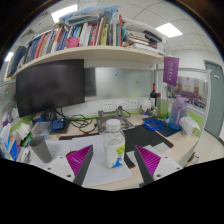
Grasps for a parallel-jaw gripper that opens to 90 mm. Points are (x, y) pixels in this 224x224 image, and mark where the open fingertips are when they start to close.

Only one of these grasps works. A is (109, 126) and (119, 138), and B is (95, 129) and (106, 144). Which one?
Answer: A

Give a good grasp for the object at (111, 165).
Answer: [[98, 131], [127, 128]]

